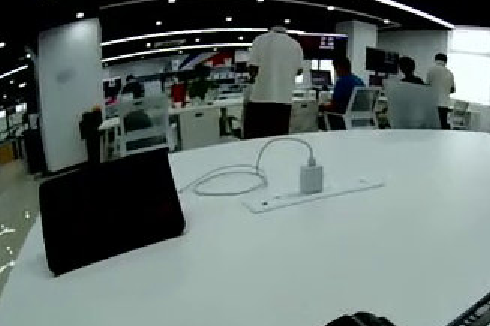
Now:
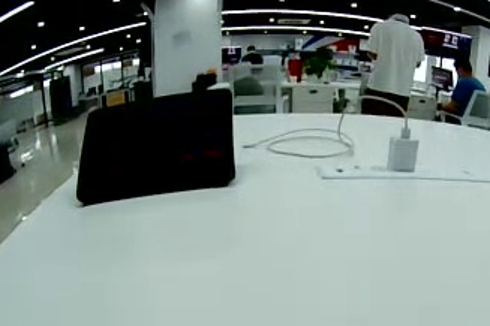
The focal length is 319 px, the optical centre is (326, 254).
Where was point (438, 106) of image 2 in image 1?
[320, 108]
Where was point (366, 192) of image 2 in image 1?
[292, 218]
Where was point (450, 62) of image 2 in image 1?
[327, 62]
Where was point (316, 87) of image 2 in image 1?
[201, 109]
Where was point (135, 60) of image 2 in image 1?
[19, 106]
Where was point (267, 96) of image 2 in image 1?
[156, 127]
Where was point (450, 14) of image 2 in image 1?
[323, 13]
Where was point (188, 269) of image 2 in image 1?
[192, 308]
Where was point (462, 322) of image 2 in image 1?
[389, 297]
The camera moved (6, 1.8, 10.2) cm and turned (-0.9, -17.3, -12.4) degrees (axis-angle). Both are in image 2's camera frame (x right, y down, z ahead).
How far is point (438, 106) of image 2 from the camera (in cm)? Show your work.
Match in image 1: (320, 108)
Lens distortion: too large to triangulate
Estimated depth ≈ 325.7 cm
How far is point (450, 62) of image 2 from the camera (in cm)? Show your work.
Match in image 1: (327, 62)
Lens distortion: too large to triangulate
Estimated depth ≈ 344.6 cm
